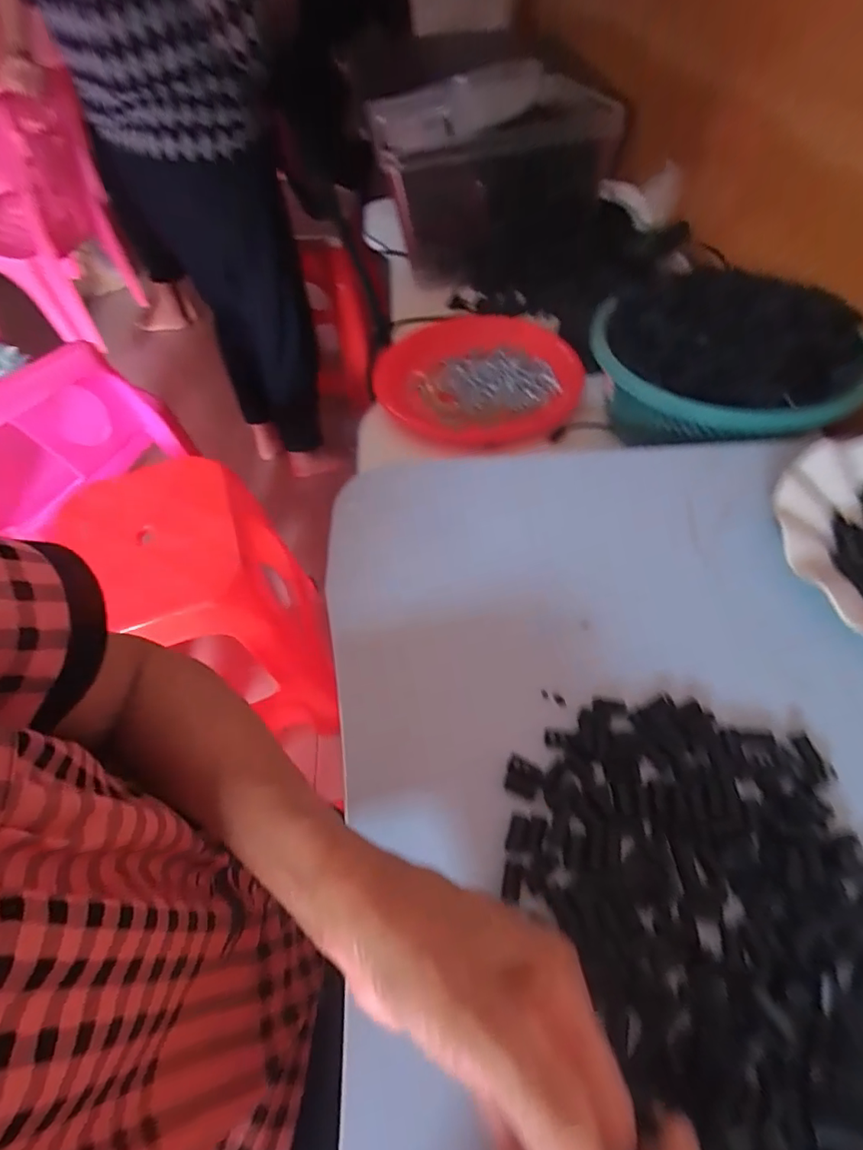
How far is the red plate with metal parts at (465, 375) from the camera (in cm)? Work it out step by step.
Edge pixels: (371, 380), (586, 380)
True size ≈ 25.0 cm
Size in the image = 586 - 371 = 215 px
Focal length ≈ 500 px
Depth = focal length · true size / size in the image = 500 · 25.0 / 215 = 58.1 cm
